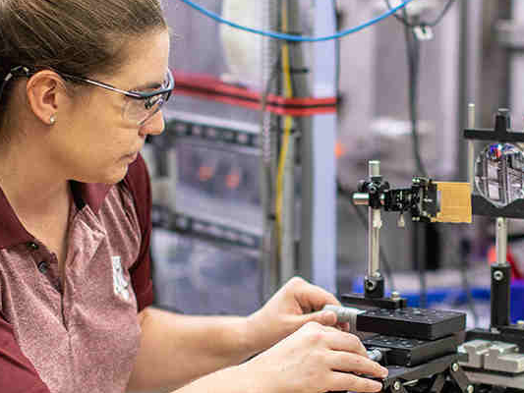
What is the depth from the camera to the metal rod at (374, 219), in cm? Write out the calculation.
Edge pixels: (375, 159), (375, 279)
Actual span across the view: about 16.7 cm
Span in pixels = 279 - 159 = 120 px
Focal length: about 1170 px
Distance from the camera = focal length * actual span / span in pixels = 1170 * 16.7 / 120 = 162.8 cm
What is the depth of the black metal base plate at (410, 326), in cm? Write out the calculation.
Edge pixels: (355, 320), (466, 327)
Actual span across the view: about 14.9 cm
Span in pixels = sqrt((466 - 355)^2 + (327 - 320)^2) = 111 px
Distance from the camera = focal length * actual span / span in pixels = 1170 * 14.9 / 111 = 157.1 cm
